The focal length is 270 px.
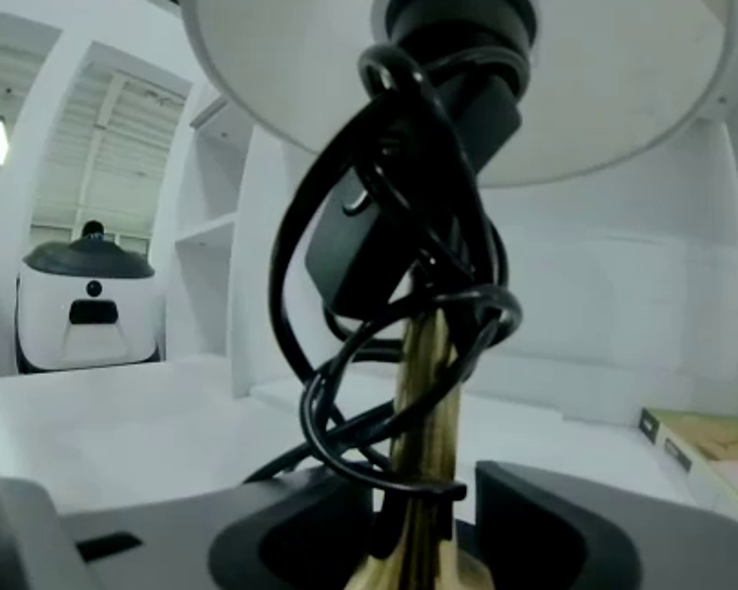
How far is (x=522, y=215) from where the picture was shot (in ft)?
1.269

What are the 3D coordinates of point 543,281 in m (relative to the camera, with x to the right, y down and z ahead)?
(0.256, -0.025, 0.359)

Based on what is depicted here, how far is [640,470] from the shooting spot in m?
0.157

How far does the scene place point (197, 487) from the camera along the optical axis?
16.5 cm

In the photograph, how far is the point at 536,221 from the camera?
37.4cm

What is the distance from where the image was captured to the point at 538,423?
27.7 centimetres

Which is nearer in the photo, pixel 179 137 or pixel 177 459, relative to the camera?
pixel 177 459

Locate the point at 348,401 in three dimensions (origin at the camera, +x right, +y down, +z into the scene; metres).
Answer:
(-0.029, 0.139, 0.347)

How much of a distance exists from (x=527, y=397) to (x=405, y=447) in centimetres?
35.3

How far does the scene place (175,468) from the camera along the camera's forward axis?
0.602 ft

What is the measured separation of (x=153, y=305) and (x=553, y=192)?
50.10 inches

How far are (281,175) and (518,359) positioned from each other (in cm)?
44.9

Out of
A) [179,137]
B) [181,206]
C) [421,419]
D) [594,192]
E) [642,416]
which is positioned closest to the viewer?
[421,419]

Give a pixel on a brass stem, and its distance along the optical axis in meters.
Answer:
(423, 443), 0.076 meters

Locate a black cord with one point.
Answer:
(352, 319)

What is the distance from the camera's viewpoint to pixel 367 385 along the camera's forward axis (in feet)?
1.372

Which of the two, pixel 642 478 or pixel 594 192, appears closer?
pixel 642 478

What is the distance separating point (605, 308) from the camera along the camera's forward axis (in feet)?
0.996

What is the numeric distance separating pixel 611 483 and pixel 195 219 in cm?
77.2
